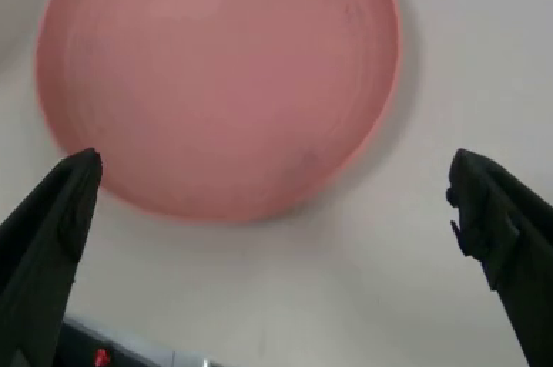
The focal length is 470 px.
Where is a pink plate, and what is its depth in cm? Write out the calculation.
Location: (218, 44)
Edges: (36, 70), (398, 70)
Apparent span = 398 − 36 = 362 px
Actual span ≈ 16.6 cm
Depth = focal length × actual span / apparent span = 470 × 16.6 / 362 = 21.6 cm
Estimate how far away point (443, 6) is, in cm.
22.3
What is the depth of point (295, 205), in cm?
20.9
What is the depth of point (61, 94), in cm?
22.5
